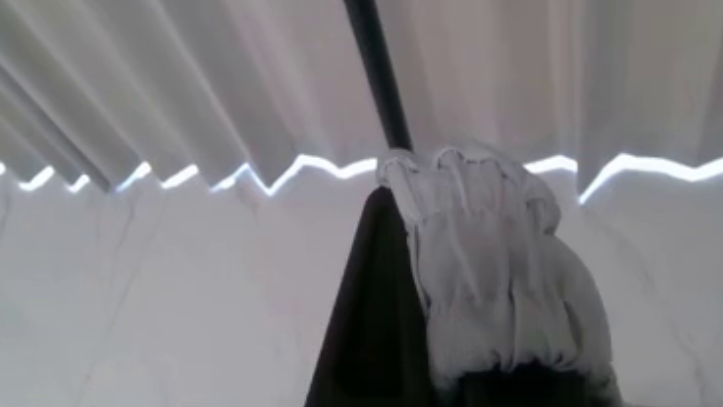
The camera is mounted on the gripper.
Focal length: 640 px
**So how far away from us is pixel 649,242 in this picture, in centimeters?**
Somewhere near 134.3 cm.

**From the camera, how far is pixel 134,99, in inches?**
60.7 in or so.

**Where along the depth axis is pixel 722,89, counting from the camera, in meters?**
About 1.222 m from the camera.

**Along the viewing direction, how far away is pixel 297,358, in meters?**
It's roughly 1.388 m from the lens.

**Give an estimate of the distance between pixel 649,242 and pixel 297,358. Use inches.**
Straight line: 31.3 in.

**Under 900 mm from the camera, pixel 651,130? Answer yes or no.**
No

